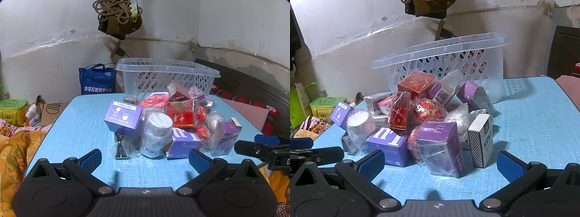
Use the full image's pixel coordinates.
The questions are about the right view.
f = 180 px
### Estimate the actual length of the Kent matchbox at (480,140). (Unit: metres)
0.064 metres

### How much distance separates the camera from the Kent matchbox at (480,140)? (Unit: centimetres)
17.9 centimetres

